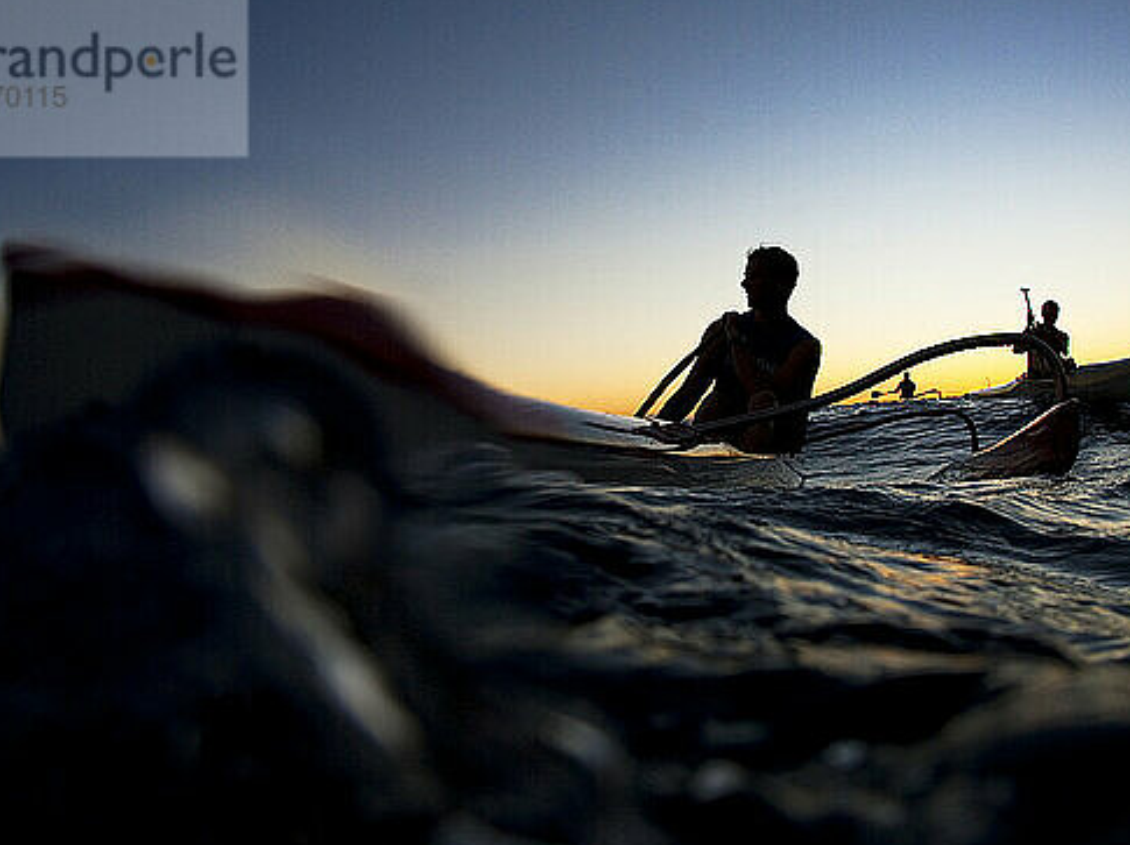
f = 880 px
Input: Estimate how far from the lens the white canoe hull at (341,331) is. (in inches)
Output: 87.1 inches.
